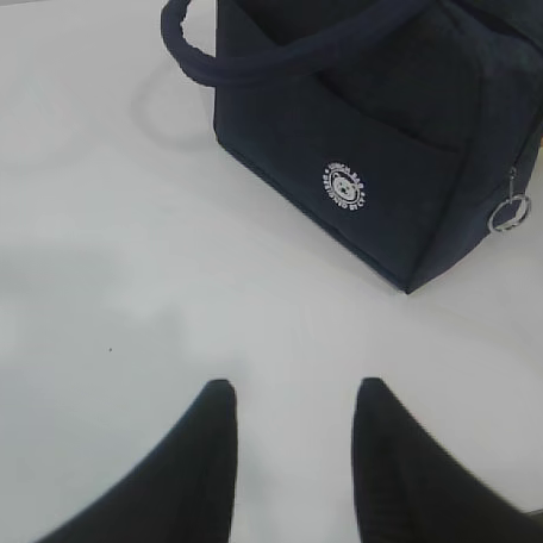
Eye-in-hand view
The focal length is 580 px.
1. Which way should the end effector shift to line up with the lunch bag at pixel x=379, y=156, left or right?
Right.
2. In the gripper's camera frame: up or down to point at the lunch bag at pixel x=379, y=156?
Up.
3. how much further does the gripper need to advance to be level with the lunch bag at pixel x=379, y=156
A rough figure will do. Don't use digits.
Twenty-three centimetres.
